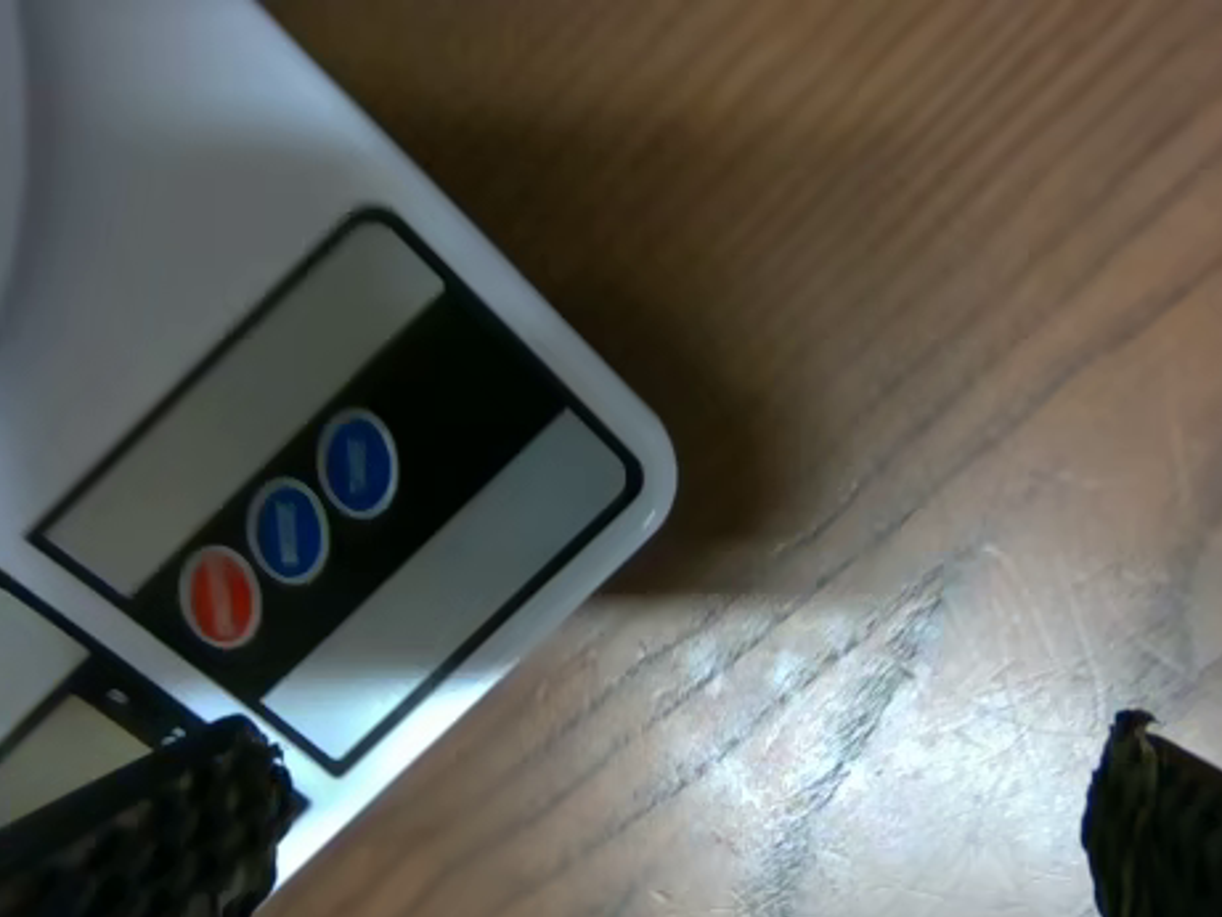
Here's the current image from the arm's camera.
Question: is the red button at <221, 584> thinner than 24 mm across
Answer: yes

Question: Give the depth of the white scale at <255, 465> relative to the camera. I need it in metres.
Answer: Looks like 0.120 m.

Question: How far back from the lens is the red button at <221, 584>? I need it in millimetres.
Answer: The camera is 123 mm from the red button at <221, 584>.

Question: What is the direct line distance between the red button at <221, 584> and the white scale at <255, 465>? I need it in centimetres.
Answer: The distance is about 1.9 cm.

